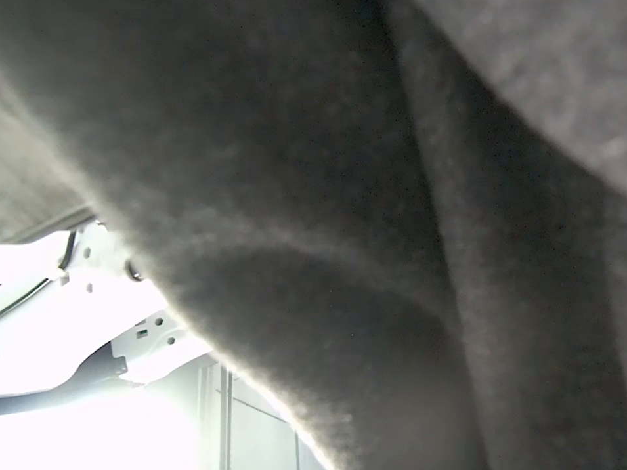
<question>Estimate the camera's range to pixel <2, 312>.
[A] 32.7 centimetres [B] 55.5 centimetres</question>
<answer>[A] 32.7 centimetres</answer>
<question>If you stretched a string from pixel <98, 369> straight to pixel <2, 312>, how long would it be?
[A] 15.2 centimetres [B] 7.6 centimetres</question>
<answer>[B] 7.6 centimetres</answer>
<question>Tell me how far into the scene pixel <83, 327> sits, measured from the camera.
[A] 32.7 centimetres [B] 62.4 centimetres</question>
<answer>[A] 32.7 centimetres</answer>
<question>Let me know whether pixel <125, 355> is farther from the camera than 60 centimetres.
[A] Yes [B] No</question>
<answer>[B] No</answer>
